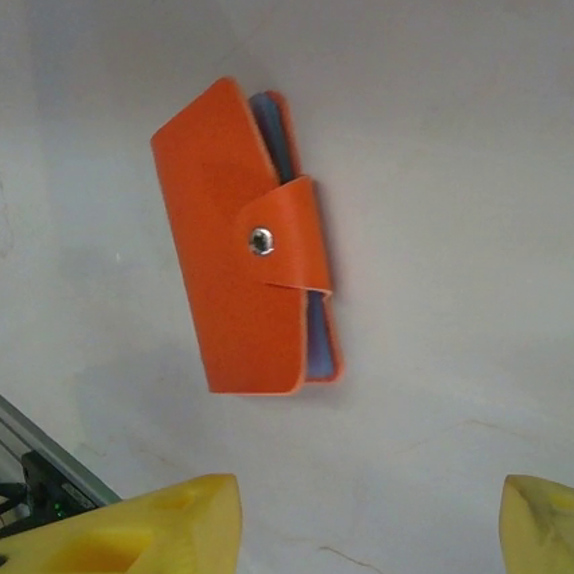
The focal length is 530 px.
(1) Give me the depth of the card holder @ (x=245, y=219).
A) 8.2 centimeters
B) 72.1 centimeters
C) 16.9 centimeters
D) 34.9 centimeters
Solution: C
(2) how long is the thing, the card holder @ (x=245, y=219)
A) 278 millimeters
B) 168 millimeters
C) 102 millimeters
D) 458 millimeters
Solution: C
